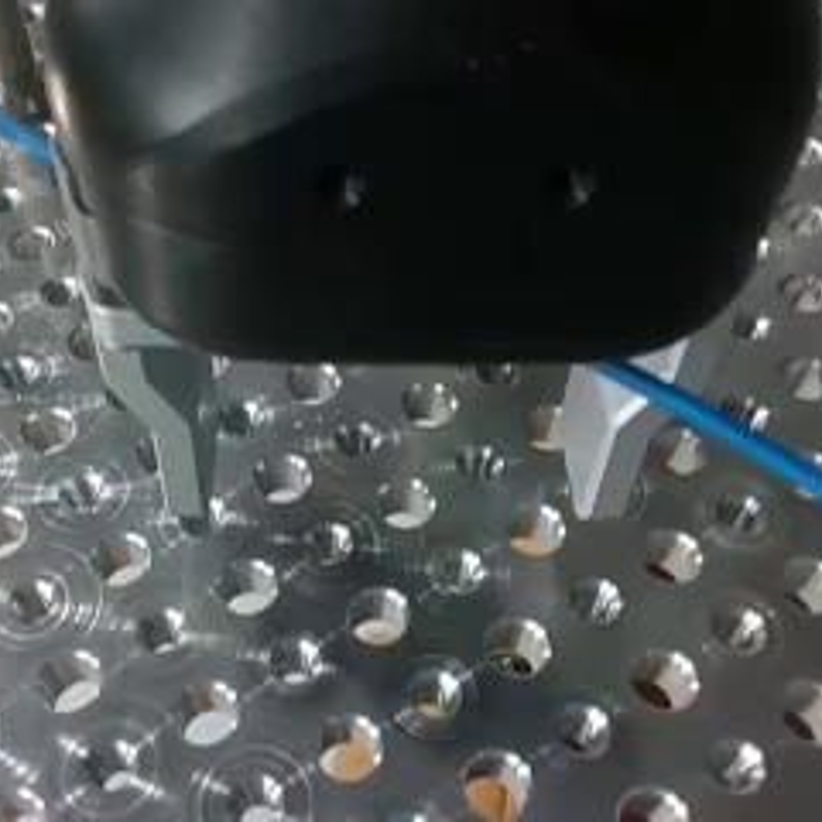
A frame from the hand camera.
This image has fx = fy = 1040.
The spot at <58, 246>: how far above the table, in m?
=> 0.000
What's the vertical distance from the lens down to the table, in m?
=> 0.140
